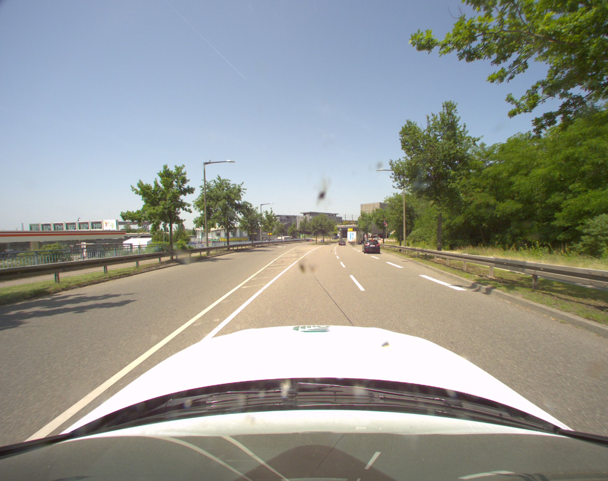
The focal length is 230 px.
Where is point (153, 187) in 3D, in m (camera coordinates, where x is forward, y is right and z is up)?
(15.42, -10.46, 3.43)

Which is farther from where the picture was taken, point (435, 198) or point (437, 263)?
point (435, 198)

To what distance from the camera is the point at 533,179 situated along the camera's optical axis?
15.7 m

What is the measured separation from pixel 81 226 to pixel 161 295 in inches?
1055

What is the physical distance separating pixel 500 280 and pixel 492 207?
51.9 feet

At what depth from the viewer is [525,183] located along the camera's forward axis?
16.0m

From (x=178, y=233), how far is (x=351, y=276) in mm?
57171

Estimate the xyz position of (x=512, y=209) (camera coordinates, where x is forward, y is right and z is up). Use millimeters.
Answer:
(16374, 14723, 2081)

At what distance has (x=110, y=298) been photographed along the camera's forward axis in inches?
243

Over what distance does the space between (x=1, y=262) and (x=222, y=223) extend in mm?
17164

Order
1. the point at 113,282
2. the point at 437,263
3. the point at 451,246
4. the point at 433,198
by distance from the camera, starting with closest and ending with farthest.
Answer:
the point at 113,282 → the point at 437,263 → the point at 433,198 → the point at 451,246

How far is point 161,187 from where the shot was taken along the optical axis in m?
14.9

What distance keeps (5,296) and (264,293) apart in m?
6.49

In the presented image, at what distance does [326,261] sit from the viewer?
637 inches

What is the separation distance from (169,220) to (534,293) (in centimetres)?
1718

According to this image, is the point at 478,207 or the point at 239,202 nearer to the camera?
the point at 478,207

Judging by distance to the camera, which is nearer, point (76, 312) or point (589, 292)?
point (76, 312)

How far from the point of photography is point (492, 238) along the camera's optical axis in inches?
788

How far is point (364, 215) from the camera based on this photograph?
50732mm

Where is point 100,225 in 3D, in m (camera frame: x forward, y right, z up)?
(23.82, -21.72, 1.40)

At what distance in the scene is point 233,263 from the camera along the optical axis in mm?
15219

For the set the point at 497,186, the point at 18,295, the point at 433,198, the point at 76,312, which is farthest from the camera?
the point at 497,186

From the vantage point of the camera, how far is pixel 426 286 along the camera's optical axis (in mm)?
7264
